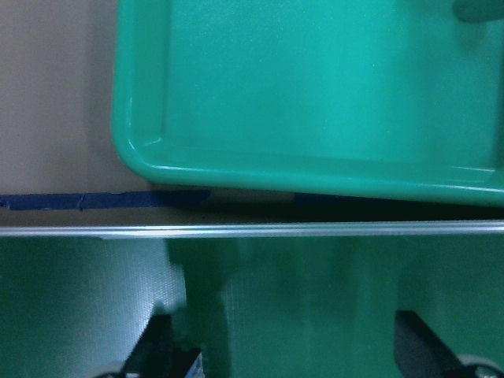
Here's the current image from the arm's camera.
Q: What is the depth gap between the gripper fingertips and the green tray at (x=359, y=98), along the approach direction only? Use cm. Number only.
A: 6.8
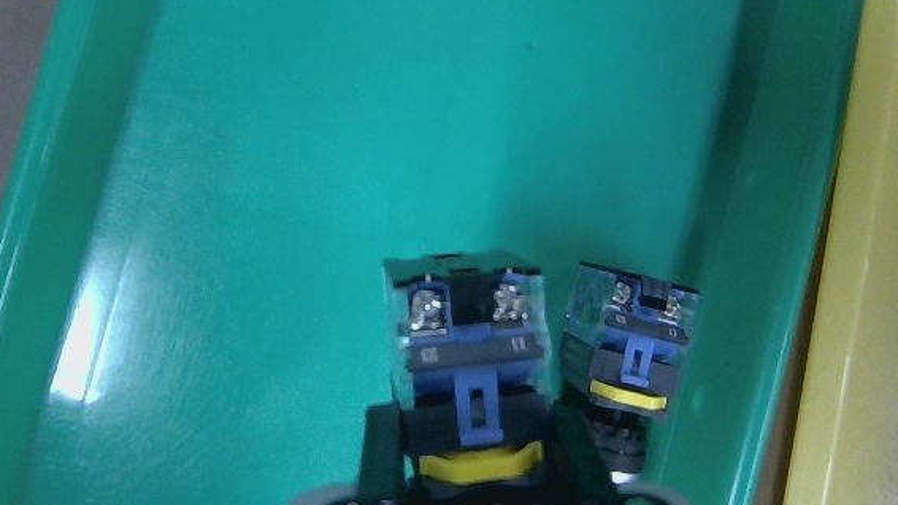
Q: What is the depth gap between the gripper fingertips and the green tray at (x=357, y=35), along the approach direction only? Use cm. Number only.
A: 10.8
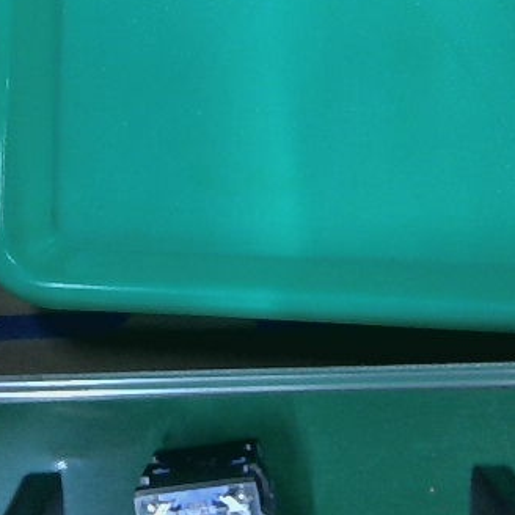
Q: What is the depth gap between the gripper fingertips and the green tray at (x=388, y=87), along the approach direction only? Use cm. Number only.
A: 12.6
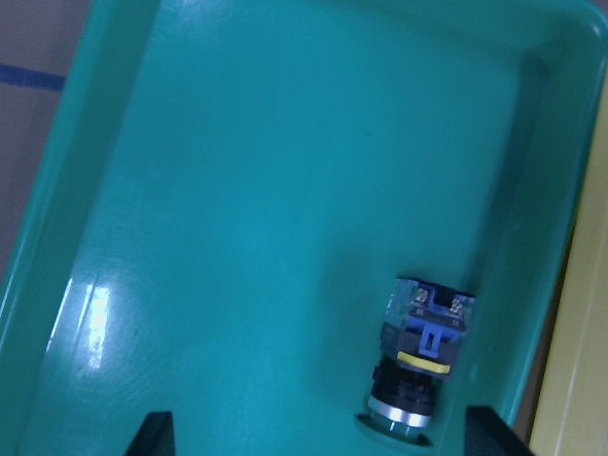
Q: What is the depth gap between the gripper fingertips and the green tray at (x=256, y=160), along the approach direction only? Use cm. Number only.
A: 10.4
